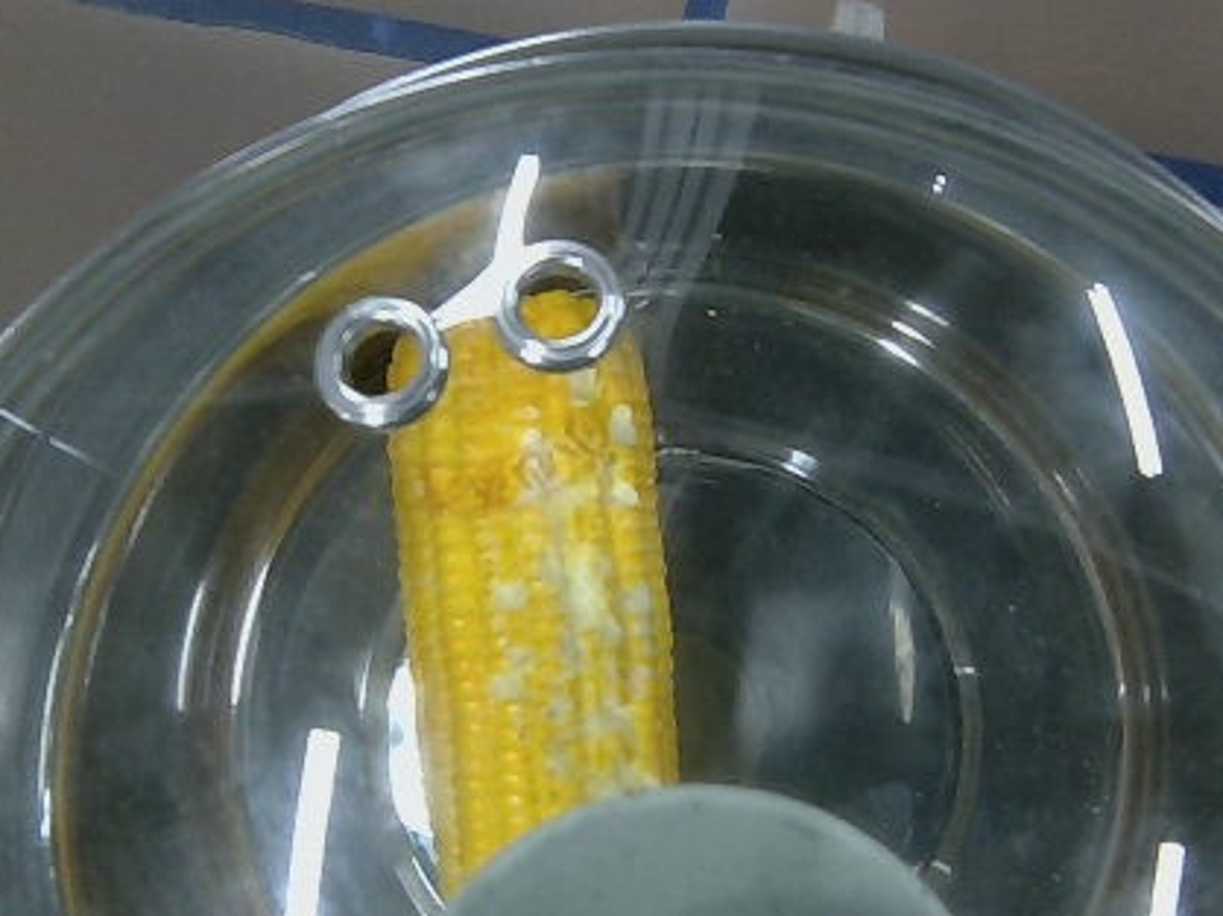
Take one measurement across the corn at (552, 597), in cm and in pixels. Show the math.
Real size ≈ 4.8 cm
Edge pixels: (404, 611), (663, 587)
Size in the image = √((663 − 404)² + (611 − 587)²) = 260 px
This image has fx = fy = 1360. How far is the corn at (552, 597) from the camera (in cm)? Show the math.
Distance from the camera = focal length × real size ÷ size in the image = 1360 × 4.8 ÷ 260 = 25.1 cm
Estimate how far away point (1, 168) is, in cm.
34.2
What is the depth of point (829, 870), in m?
0.15
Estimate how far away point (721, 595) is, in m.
0.30
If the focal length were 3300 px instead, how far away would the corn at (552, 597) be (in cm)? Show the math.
Distance from the camera = focal length × real size ÷ size in the image = 3300 × 4.8 ÷ 260 = 60.9 cm
